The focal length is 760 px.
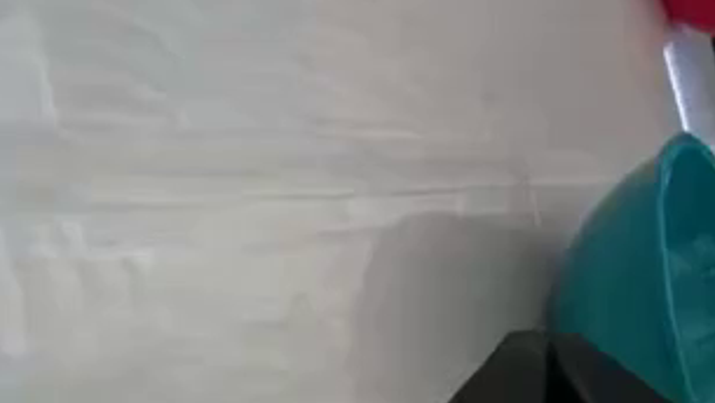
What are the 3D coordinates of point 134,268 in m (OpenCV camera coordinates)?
(-0.043, 0.013, 0.156)

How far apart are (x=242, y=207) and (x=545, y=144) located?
19.6 cm

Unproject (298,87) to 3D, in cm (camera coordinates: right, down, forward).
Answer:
(-1.5, -3.0, 21.1)

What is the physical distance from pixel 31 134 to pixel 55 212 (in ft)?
0.047

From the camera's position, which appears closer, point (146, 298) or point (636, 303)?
point (146, 298)

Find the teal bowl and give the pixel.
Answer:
[702,315]

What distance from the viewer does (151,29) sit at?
17.6 centimetres

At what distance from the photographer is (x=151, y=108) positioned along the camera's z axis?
0.170 metres

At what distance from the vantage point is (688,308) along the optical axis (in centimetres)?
33.1

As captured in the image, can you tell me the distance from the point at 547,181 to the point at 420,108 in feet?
0.323

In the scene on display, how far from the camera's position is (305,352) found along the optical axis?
0.186 m

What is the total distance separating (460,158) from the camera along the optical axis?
27.4 centimetres

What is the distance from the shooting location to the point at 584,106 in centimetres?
39.7

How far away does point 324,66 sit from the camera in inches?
8.81

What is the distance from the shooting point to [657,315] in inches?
8.58

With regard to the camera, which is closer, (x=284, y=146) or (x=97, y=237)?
(x=97, y=237)

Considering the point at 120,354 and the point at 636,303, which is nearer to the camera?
the point at 120,354

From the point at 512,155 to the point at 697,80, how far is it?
43.5 centimetres
